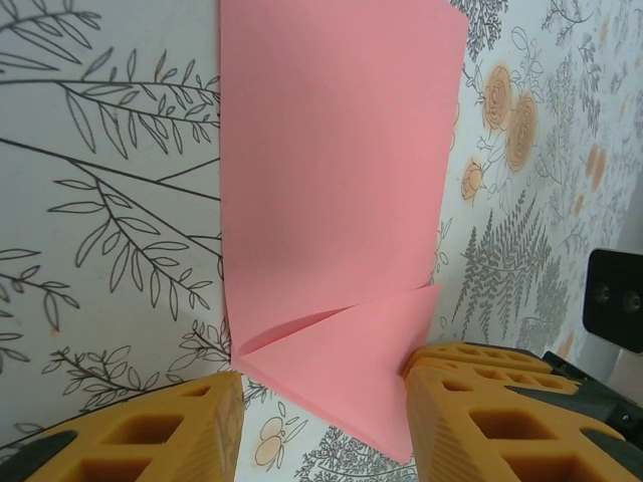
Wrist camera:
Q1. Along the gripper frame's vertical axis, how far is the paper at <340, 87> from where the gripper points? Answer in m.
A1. It's 0.063m up in the gripper's frame.

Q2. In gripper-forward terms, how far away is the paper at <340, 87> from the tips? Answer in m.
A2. It's 0.046m.

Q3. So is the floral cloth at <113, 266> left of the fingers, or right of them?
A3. Left!

